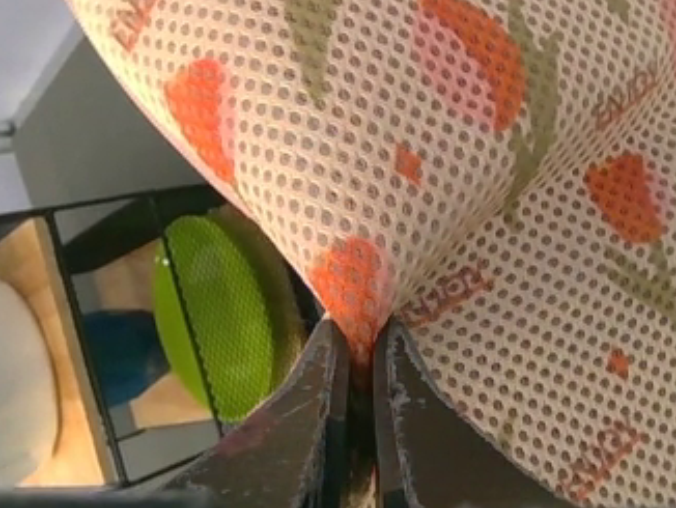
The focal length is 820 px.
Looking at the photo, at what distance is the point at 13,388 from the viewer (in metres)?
0.443

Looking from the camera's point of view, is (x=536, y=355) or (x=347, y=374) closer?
(x=347, y=374)

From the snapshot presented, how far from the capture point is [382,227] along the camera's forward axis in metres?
0.131

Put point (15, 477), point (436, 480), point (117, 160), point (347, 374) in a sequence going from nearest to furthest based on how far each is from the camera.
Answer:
1. point (436, 480)
2. point (347, 374)
3. point (15, 477)
4. point (117, 160)

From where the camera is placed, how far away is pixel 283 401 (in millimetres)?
108

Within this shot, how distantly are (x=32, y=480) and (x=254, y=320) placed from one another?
0.165 meters

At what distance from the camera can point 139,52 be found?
0.145 metres

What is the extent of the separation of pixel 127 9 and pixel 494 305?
86 mm

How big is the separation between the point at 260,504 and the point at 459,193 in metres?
0.078

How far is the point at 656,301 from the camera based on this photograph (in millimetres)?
166

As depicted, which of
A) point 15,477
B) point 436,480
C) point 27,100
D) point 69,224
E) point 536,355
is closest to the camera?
point 436,480

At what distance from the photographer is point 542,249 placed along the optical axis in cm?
15.8

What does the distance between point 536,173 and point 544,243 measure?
0.015 metres

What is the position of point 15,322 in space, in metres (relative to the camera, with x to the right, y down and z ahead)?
(-0.177, 0.037, 0.460)

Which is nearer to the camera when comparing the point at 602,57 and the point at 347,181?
the point at 347,181

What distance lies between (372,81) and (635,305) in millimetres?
72

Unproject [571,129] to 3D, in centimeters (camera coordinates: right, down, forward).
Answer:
(4.6, -2.5, 15.7)

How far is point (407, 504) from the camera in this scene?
0.247 ft

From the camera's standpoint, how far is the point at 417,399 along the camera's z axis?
11.1 centimetres

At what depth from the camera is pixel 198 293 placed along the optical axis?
22.63 inches

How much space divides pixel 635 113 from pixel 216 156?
0.092m

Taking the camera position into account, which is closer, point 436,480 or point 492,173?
point 436,480

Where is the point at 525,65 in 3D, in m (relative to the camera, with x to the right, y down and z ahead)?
(0.035, -0.036, 0.150)
